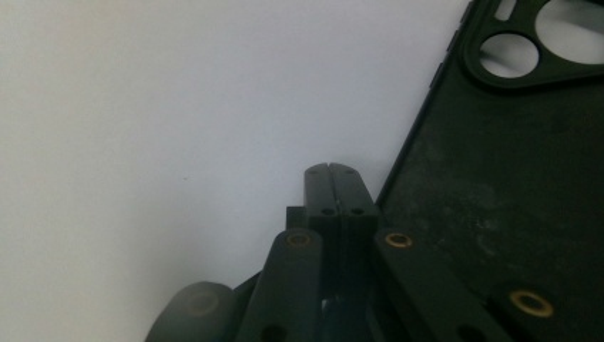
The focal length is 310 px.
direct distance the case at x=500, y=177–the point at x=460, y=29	62 millimeters.
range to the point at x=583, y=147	84 millimeters.
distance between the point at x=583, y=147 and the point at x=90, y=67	205 millimeters.
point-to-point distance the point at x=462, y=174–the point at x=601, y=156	34 millimeters.
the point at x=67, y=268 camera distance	130 millimeters.
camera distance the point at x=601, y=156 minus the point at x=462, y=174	-20 millimeters.
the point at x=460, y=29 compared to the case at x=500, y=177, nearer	The case at x=500, y=177.
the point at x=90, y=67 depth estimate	158 millimeters.
